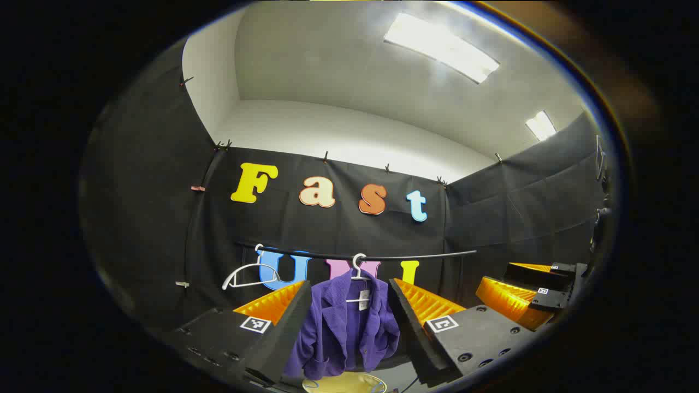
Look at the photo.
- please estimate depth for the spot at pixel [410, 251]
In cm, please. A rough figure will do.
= 106
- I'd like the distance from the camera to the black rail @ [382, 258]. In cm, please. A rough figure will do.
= 51
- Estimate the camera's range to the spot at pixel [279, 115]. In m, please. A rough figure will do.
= 1.91
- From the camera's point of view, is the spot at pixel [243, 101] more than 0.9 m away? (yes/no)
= Yes
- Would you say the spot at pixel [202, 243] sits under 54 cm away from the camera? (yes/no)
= No
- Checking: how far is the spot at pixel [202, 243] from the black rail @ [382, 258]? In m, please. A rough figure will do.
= 1.04
